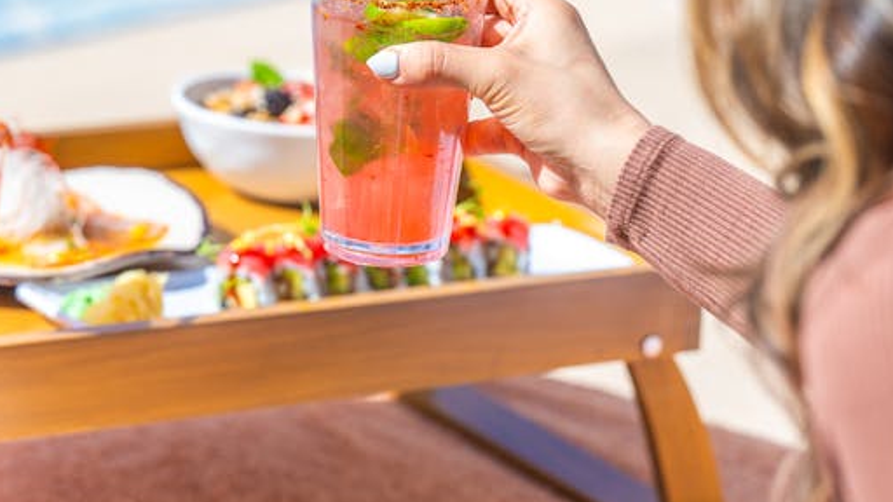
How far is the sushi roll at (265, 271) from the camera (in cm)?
233.2
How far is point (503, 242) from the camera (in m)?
2.46
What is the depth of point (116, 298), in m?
2.27
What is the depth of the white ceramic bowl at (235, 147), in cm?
277.0
